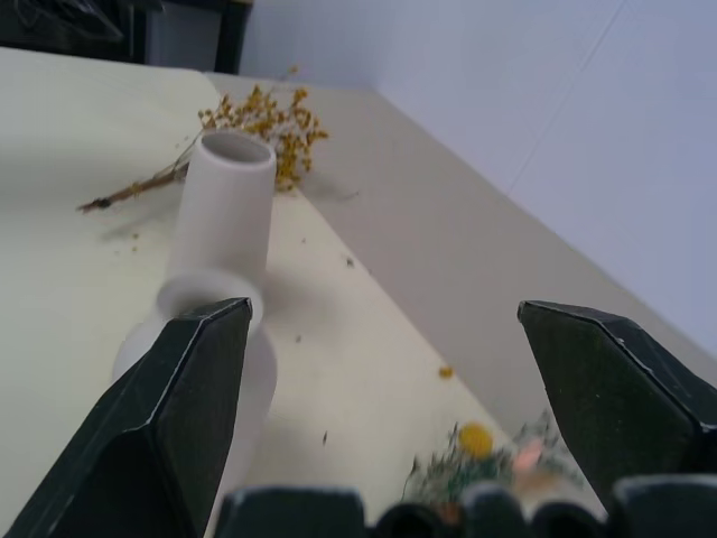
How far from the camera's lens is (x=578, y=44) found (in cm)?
62.4

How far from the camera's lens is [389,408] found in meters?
0.366

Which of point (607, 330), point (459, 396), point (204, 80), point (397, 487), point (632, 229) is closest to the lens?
point (607, 330)

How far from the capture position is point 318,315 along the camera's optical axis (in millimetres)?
425

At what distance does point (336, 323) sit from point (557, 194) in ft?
1.477

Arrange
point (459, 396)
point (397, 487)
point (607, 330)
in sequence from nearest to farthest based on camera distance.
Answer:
1. point (607, 330)
2. point (397, 487)
3. point (459, 396)

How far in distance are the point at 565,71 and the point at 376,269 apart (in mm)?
426

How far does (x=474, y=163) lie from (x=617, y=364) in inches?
29.95

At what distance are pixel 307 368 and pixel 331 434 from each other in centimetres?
6.2

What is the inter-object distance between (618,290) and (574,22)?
1.283 ft

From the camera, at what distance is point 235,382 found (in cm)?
9.3

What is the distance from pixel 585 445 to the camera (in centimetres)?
8.0

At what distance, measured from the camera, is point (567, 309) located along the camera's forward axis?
0.088m

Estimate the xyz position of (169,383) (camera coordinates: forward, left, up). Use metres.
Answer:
(0.063, 0.026, -0.017)

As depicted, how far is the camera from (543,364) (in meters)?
0.094

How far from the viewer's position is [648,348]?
2.76 inches

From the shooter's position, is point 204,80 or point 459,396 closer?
point 459,396

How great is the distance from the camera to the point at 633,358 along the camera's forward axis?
6.8 centimetres

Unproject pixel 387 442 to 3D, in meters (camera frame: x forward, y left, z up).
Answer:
(0.339, -0.026, -0.134)

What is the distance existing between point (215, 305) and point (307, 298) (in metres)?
0.343

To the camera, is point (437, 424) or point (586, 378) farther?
point (437, 424)

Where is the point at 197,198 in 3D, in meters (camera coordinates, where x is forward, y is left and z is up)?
(0.301, 0.106, 0.048)
